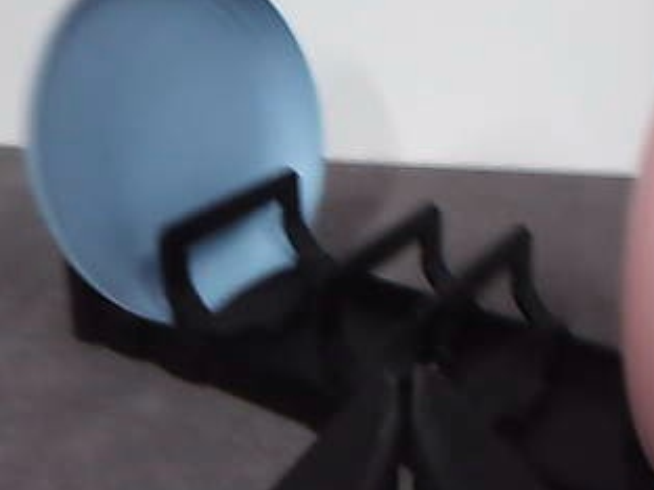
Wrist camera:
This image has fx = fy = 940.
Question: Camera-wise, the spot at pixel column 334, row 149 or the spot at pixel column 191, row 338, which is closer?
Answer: The spot at pixel column 191, row 338.

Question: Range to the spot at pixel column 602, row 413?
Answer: Approximately 0.445 metres.

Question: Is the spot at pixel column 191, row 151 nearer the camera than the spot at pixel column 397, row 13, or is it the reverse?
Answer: The spot at pixel column 191, row 151.

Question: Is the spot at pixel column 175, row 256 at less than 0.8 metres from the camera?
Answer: Yes.

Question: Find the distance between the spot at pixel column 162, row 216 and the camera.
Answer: Approximately 0.522 metres.

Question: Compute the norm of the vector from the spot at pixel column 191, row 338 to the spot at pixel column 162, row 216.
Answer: Approximately 0.076 metres.

